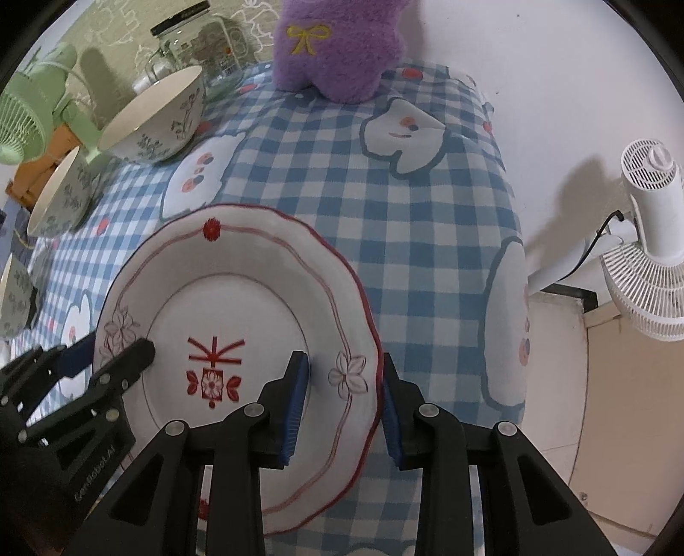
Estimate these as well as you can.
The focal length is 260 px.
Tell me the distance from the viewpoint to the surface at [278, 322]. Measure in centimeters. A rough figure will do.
About 13 centimeters
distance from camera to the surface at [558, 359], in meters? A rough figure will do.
About 0.75 meters
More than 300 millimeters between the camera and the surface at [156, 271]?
No
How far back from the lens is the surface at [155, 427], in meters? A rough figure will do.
About 0.12 meters
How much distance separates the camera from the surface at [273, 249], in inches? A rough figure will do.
About 5 inches
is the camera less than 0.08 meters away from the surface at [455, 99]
No
